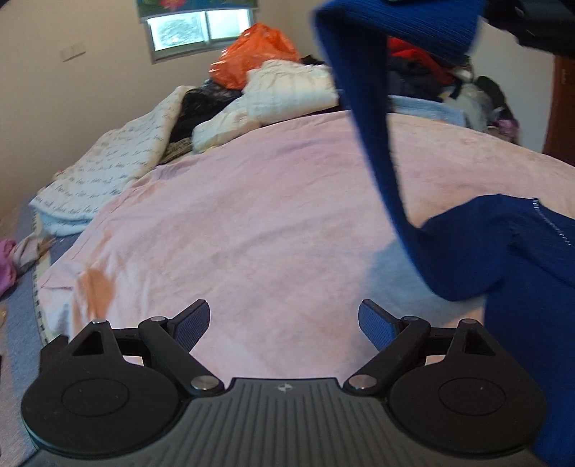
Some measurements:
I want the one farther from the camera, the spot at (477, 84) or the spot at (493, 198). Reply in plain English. The more distant is the spot at (477, 84).
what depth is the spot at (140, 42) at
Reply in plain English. That's 136.2 cm.
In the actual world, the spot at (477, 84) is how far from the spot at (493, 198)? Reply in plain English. Roughly 203.3 cm.
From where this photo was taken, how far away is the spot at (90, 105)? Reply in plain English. 132.5 cm.
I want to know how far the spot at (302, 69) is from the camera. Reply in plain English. The depth is 77.1 cm.
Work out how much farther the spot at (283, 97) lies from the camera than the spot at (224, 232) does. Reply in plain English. Estimated 36.4 cm.
